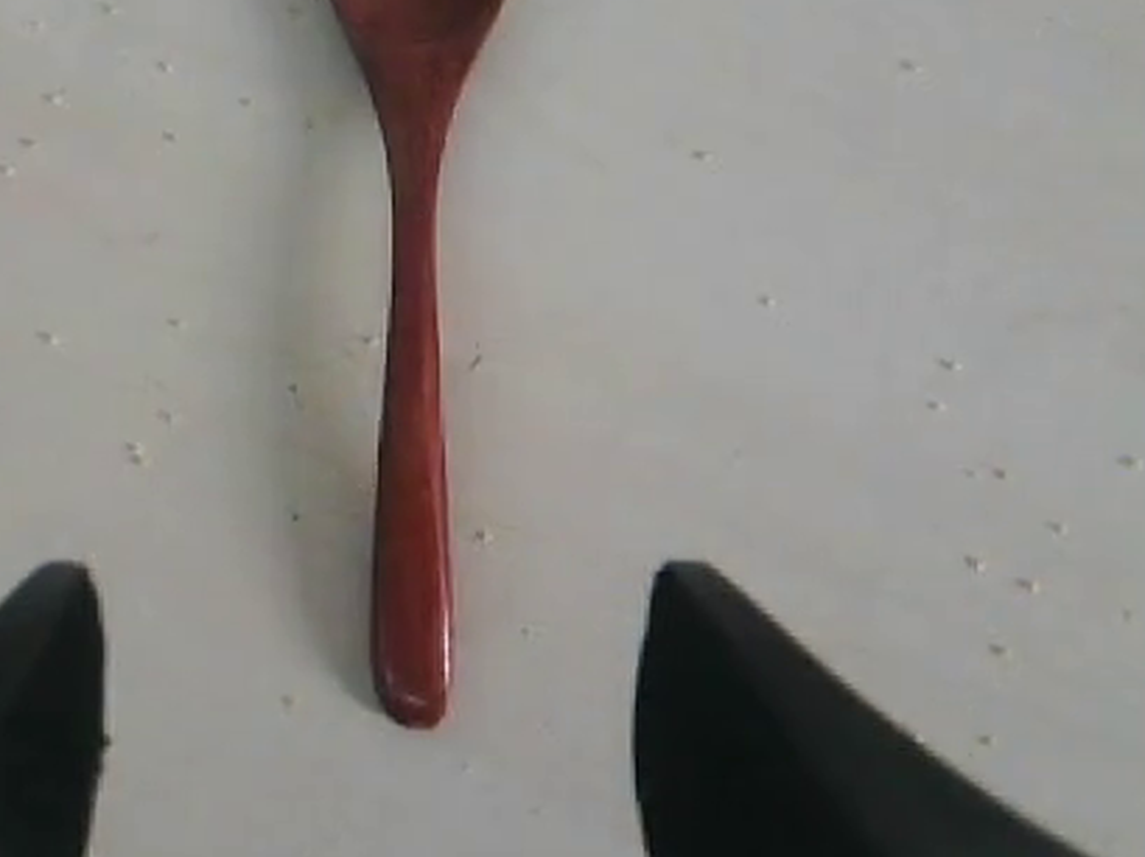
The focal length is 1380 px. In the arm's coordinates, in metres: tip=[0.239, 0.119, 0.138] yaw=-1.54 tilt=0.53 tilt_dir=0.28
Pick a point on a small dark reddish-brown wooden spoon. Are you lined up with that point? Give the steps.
Small dark reddish-brown wooden spoon: at (412, 239)
Spot straight below the gripper: (469, 579)
Offset right in the picture ≈ -0.011 m
Offset up in the picture ≈ 0.065 m
Picture right, in the arm's axes = (cos(yaw), sin(yaw)) = (cos(-1.54), sin(-1.54)) = (0.031, -1.000)
Picture up, in the arm's axes = (-sin(yaw), cos(yaw)) = (1.000, 0.031)
Move = offset right × picture right + offset up × picture up = -0.011 × (0.031, -1.000) + 0.065 × (1.000, 0.031) = (0.065, 0.013) m
Goal = tip + move = (0.239, 0.119) + (0.065, 0.013) = (0.304, 0.132) m
Distance to move = √(0.065² + 0.013²) = 0.066 m
Lined up (within 0.02 m)? 0.066 ≥ 0.02, so no
